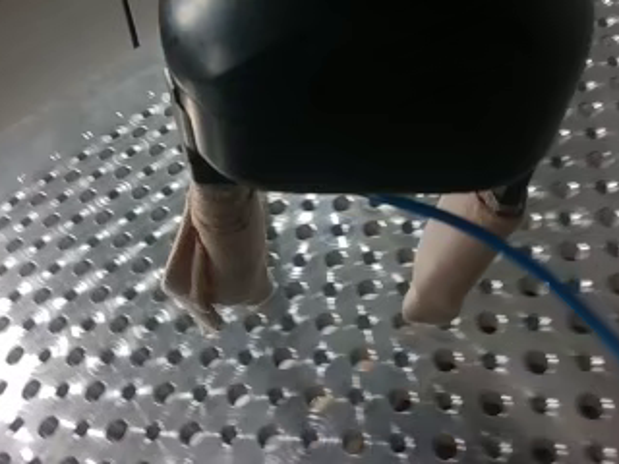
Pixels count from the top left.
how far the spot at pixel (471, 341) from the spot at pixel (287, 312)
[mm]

68 millimeters

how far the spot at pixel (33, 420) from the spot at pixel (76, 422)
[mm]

18 millimeters

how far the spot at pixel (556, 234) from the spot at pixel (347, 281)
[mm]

78 millimeters

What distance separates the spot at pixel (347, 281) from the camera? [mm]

224 millimeters

